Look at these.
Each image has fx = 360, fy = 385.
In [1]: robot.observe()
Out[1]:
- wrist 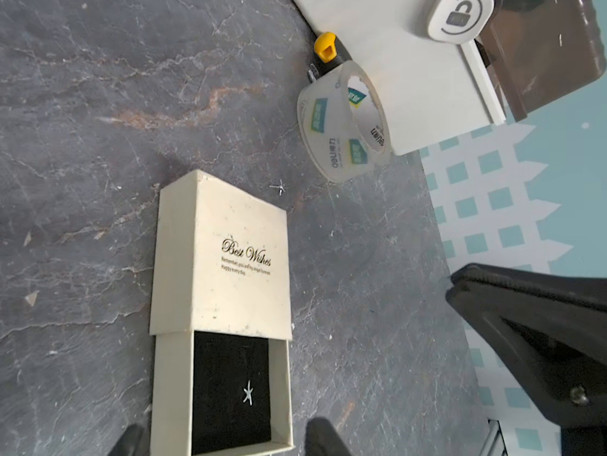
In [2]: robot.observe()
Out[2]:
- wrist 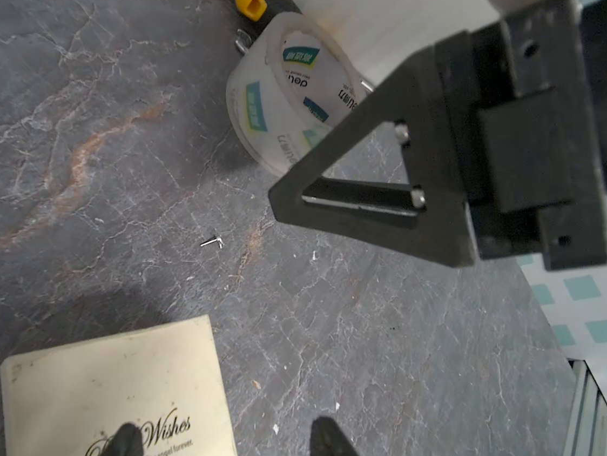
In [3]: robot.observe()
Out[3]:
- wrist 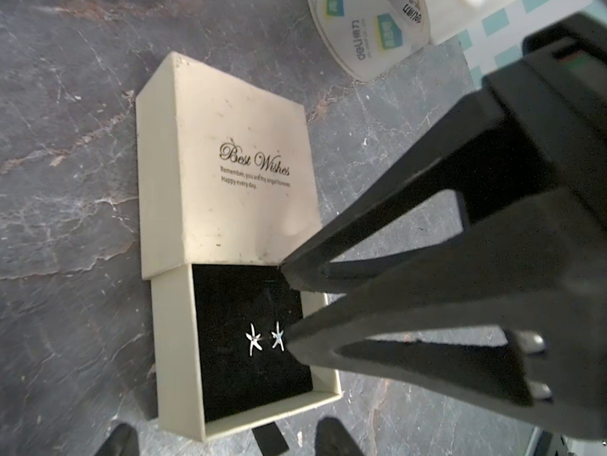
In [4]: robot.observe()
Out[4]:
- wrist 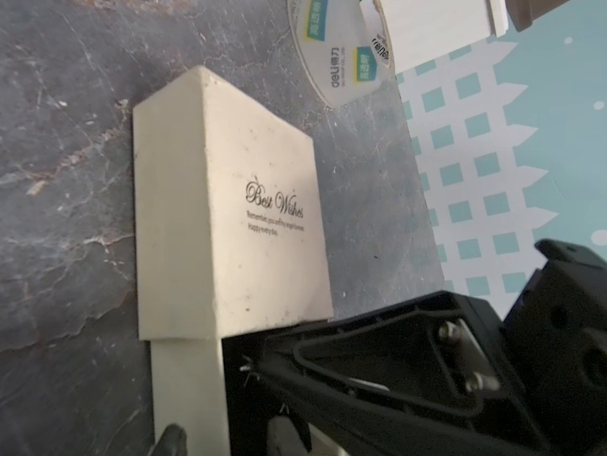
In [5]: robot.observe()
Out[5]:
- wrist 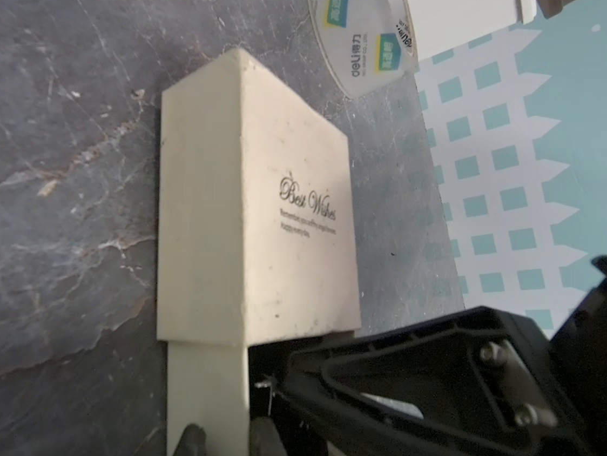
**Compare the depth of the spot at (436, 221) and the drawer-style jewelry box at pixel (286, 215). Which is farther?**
the spot at (436, 221)

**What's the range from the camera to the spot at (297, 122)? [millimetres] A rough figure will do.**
approx. 137 mm

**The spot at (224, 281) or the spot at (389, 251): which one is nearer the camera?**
the spot at (224, 281)

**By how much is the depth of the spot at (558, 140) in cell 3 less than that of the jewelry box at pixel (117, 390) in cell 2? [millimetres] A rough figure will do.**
25 mm

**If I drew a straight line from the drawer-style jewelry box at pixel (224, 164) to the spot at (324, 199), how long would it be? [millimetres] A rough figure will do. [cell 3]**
approx. 119 mm

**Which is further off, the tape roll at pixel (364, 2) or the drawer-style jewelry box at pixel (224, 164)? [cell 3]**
the tape roll

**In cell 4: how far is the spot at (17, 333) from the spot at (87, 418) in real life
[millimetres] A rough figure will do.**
approx. 31 mm

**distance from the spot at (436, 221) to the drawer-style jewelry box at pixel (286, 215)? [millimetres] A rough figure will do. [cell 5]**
approx. 474 mm

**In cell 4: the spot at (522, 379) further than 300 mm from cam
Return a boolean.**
false

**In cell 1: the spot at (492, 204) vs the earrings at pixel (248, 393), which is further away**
the spot at (492, 204)

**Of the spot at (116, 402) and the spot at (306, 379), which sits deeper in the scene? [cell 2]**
the spot at (306, 379)

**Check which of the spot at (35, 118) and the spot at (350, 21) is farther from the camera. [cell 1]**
the spot at (350, 21)

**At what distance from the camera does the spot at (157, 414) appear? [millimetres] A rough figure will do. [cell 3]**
approx. 131 mm

